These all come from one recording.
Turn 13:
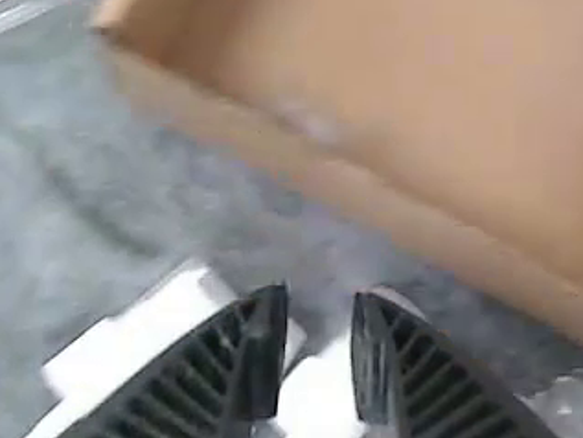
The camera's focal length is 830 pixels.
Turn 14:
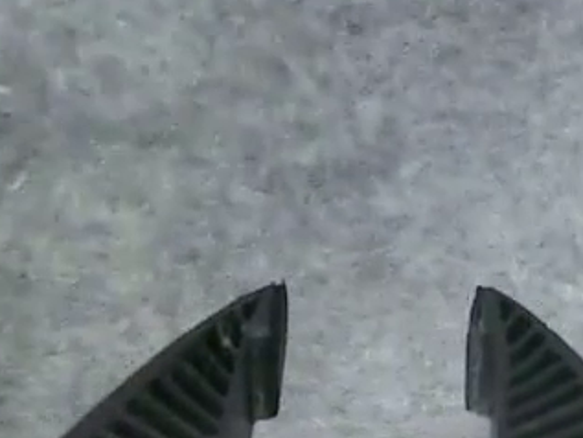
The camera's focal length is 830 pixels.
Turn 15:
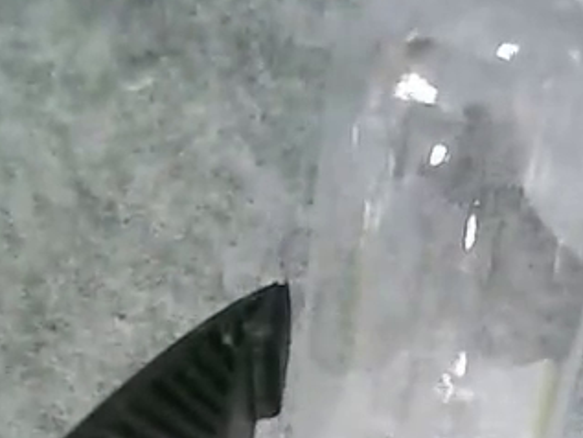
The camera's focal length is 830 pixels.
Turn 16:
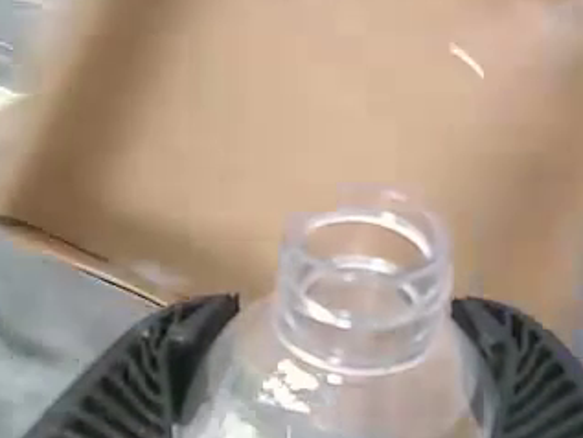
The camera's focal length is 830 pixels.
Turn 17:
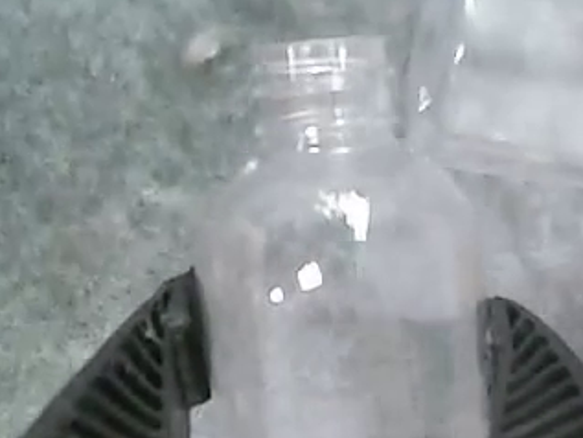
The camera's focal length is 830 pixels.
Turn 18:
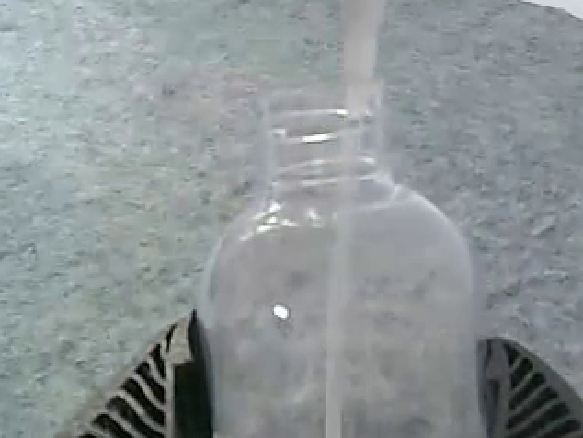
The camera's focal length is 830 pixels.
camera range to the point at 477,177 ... 35.5cm
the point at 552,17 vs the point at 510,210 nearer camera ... The point at 510,210
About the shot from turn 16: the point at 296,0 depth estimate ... 28.7cm
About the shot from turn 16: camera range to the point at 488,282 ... 28.0cm
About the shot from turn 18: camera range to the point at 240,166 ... 37.8cm
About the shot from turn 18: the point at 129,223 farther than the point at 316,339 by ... 23.4cm
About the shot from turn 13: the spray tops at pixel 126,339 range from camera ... 21.1cm
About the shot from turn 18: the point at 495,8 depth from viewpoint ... 47.2cm
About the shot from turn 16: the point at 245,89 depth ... 28.3cm
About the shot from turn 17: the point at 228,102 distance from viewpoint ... 17.4cm
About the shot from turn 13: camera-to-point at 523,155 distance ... 22.9cm
